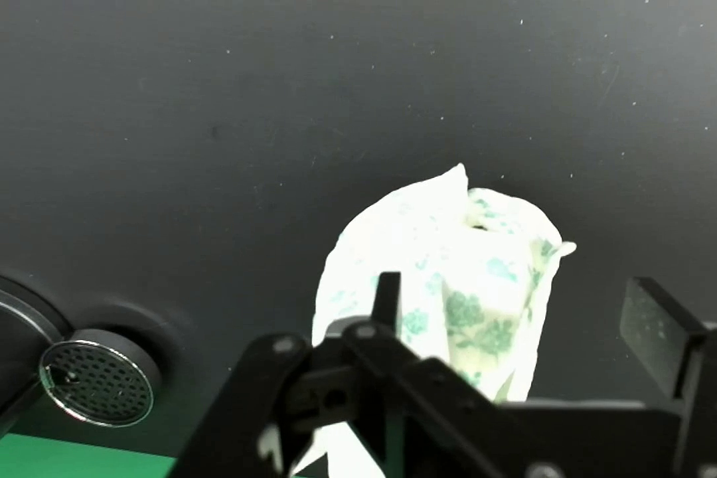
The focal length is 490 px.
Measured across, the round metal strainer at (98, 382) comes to 91 millimeters.
